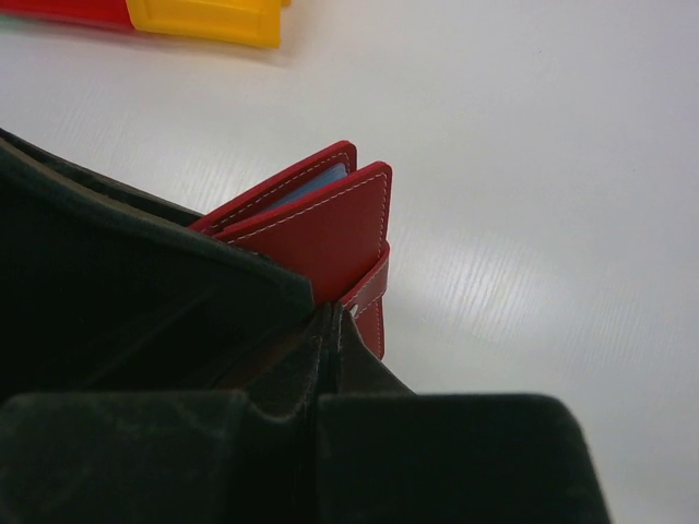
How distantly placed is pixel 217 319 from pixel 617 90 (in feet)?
1.382

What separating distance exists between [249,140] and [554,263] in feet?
0.931

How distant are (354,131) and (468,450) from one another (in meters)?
0.364

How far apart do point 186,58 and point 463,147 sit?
256 millimetres

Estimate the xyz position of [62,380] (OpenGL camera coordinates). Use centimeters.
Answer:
(-5.3, -2.1, -7.7)

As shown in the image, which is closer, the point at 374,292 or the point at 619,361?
the point at 374,292

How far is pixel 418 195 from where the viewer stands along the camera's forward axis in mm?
369

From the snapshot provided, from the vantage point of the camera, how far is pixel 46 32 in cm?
37.2

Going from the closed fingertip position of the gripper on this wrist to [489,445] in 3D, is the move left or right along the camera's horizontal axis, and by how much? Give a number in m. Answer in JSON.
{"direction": "right", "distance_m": 0.016}

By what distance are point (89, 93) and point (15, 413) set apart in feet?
1.388

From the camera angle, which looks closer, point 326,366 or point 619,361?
point 326,366

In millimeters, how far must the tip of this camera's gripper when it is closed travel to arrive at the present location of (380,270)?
25

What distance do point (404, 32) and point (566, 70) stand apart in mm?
149

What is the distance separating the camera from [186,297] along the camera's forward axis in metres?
0.097

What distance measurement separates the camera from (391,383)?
0.280ft

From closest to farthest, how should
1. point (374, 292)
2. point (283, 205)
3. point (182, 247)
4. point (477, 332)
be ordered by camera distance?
point (182, 247) → point (283, 205) → point (374, 292) → point (477, 332)

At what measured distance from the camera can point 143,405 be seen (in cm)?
3.5

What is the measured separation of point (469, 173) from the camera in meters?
0.372

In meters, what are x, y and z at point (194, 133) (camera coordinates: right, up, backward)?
(-0.136, 0.113, -0.369)

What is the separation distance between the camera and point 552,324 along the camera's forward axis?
36.4 centimetres

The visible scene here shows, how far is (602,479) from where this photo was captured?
1.168 ft

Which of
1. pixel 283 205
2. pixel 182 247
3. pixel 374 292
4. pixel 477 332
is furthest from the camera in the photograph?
pixel 477 332

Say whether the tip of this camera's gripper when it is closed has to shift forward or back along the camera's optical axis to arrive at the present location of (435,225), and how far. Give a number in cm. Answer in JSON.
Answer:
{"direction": "forward", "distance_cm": 21.9}

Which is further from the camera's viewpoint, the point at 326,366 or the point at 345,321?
the point at 345,321

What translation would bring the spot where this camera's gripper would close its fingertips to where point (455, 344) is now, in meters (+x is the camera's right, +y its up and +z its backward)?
(0.093, -0.048, -0.212)

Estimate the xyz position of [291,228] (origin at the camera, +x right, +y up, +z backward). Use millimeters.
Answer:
(-17, 10, -119)

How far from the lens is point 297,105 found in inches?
14.66
